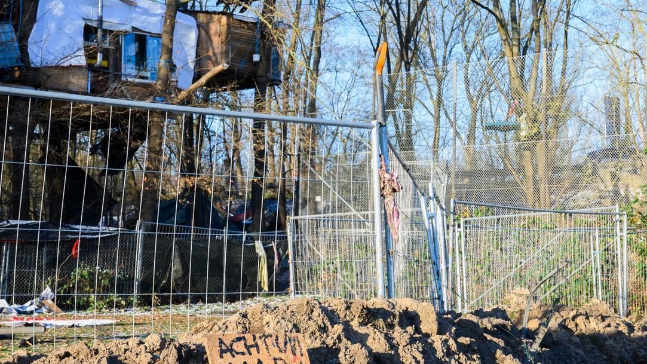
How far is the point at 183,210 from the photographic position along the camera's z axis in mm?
10360

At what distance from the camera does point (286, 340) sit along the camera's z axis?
525 cm

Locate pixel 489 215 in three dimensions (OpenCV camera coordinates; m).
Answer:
(2.66, 0.54, 14.52)

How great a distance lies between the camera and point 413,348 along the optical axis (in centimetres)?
586

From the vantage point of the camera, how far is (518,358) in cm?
726

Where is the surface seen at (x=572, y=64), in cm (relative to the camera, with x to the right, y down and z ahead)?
(455, -215, 1660)

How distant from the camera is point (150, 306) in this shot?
7.82 m

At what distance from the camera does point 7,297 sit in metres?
10.6

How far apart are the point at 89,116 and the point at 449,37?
2470 cm

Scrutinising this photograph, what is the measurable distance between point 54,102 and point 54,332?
5.52 meters

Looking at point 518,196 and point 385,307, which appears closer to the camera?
point 385,307

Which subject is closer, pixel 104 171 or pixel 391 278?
pixel 391 278

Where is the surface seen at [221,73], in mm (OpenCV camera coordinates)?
(-2270, -2427, 20012)

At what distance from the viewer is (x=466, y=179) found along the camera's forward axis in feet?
57.6

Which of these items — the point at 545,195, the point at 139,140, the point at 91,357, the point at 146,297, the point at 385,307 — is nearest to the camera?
the point at 91,357

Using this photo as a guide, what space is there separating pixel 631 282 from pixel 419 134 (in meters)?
4.77

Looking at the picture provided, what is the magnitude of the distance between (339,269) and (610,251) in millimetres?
7647

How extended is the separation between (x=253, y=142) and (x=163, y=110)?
11.1 ft

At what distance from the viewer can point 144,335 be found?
677cm

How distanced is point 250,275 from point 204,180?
4.91 ft

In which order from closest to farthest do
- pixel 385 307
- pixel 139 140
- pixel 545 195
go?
pixel 385 307
pixel 139 140
pixel 545 195

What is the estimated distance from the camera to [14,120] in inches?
482

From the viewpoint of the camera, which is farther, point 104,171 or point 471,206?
point 471,206
